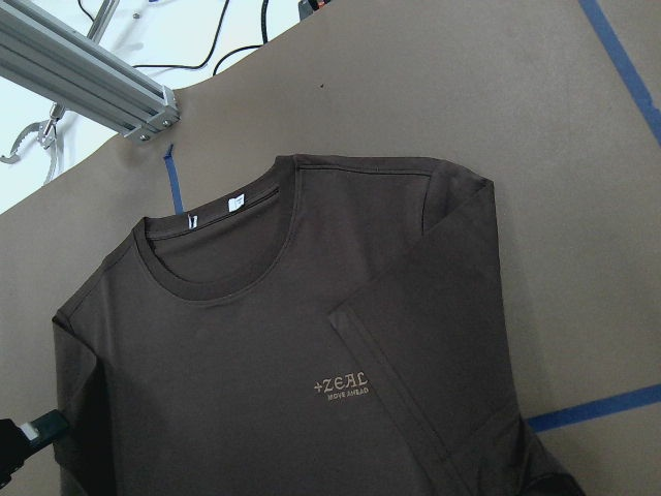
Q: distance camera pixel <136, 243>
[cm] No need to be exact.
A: 50
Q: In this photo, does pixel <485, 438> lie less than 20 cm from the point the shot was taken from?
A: No
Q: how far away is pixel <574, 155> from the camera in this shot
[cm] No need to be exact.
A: 34
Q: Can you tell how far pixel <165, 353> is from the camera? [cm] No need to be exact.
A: 46
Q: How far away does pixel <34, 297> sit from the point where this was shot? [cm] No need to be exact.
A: 57
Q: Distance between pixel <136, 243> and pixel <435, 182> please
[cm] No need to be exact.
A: 32
